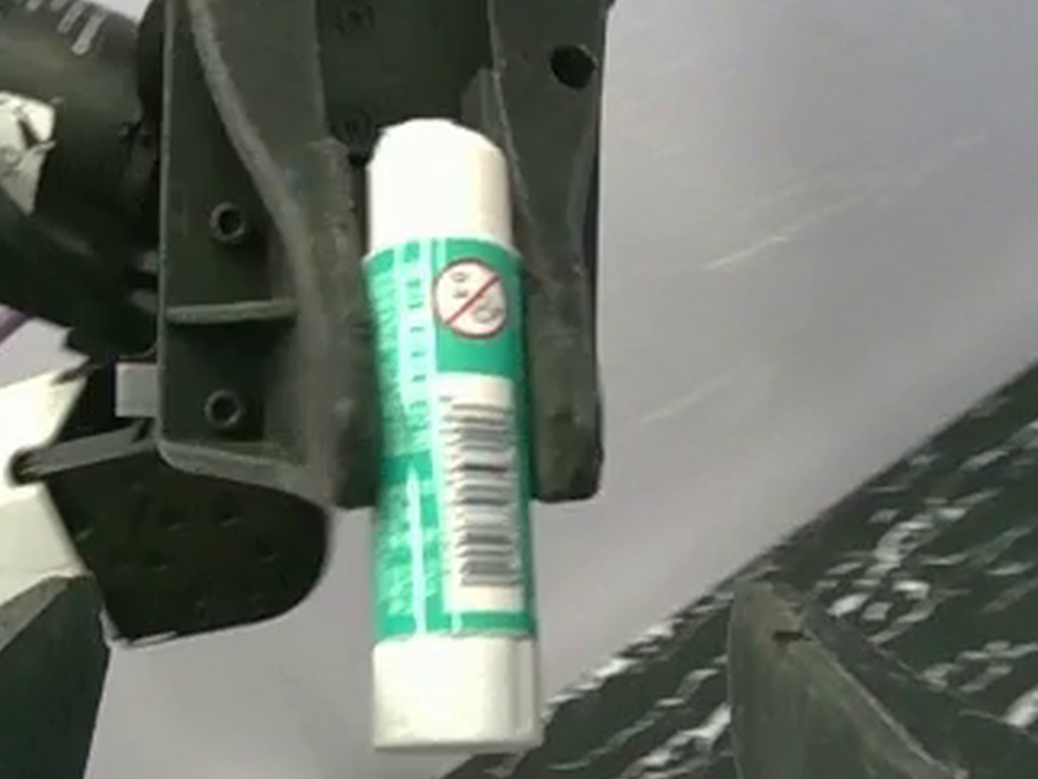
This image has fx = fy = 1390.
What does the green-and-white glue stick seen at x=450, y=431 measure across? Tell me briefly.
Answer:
Something like 1.7 centimeters.
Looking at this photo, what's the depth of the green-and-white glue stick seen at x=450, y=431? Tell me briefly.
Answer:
Maybe 16.1 centimeters.
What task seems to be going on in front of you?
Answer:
Handling or passing a small tube
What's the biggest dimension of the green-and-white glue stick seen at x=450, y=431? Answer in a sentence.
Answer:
I'd put the green-and-white glue stick seen at x=450, y=431 at 7.6 centimeters.
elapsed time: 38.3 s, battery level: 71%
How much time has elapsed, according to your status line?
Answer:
The elapsed time is 38.3 s.
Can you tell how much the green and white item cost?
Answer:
No, I can't tell its price.
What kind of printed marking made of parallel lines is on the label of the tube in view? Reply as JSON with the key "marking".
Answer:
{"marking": "barcode"}
